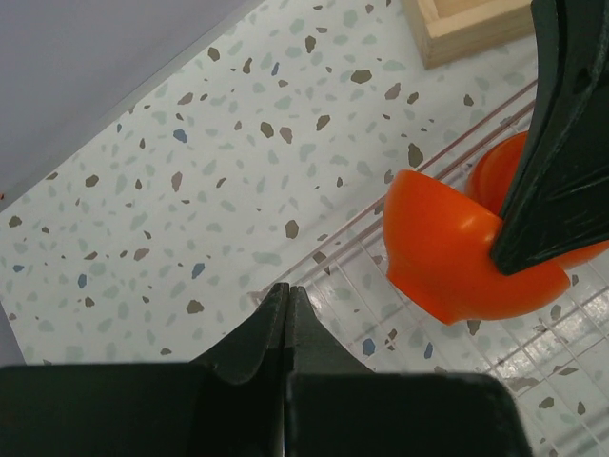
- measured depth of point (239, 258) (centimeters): 38.3
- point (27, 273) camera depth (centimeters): 43.7
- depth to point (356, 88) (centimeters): 38.3
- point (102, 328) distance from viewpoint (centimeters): 40.6
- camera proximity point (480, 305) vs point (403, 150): point (480, 305)
